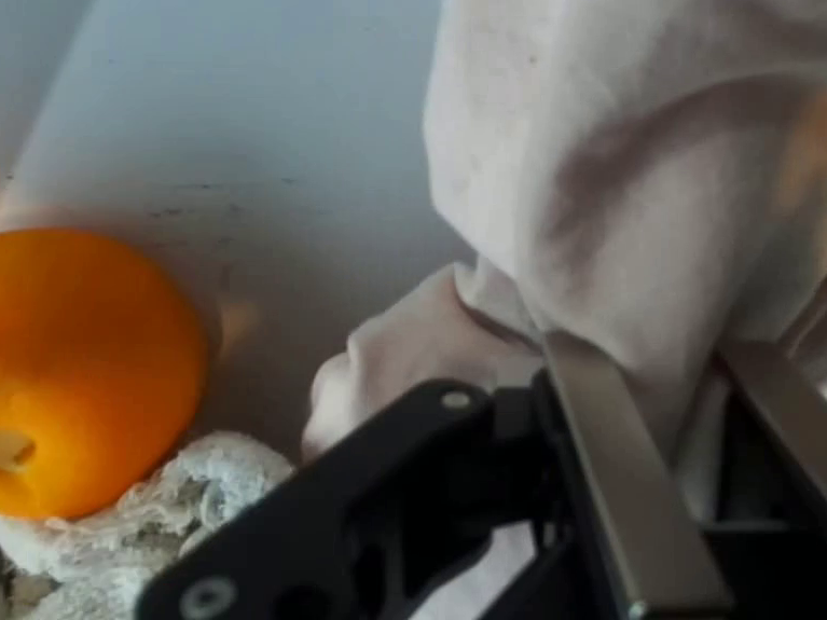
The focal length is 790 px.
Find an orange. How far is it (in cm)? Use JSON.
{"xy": [42, 346], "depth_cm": 17.8}
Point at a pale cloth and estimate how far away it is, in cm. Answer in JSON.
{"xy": [665, 133], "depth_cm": 11.4}
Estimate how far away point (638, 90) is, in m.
0.110
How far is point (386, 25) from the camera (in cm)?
19.8
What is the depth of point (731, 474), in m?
0.126
